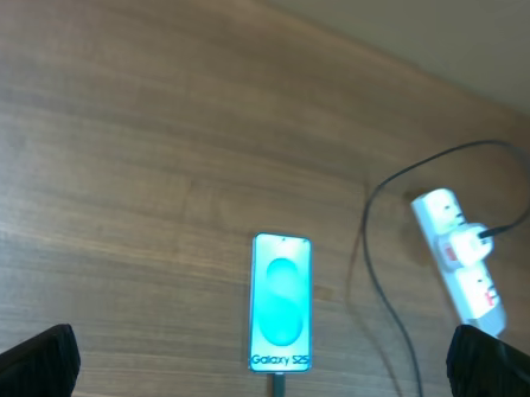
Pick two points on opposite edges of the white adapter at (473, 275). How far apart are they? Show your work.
Physical size ≈ 20.7 cm
Edge pixels: (437, 190), (498, 332)
Size in pixels = √((498 - 437)² + (332 - 190)²) = 155 px
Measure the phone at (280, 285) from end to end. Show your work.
Physical size ≈ 14.6 cm
Edge pixels: (280, 235), (280, 371)
Size in pixels = 371 - 235 = 136 px
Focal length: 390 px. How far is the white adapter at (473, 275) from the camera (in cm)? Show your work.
Distance from the camera = focal length × physical size / size in pixels = 390 × 20.7 / 155 = 52.1 cm
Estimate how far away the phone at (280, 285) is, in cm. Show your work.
Distance from the camera = focal length × physical size / size in pixels = 390 × 14.6 / 136 = 41.9 cm
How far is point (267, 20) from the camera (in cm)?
53.5
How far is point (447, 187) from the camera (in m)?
0.582
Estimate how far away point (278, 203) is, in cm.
46.2
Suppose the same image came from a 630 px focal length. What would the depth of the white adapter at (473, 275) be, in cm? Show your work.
Distance from the camera = focal length × physical size / size in pixels = 630 × 20.7 / 155 = 84.1 cm
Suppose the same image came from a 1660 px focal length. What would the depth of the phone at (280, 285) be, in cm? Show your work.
Distance from the camera = focal length × physical size / size in pixels = 1660 × 14.6 / 136 = 178.2 cm
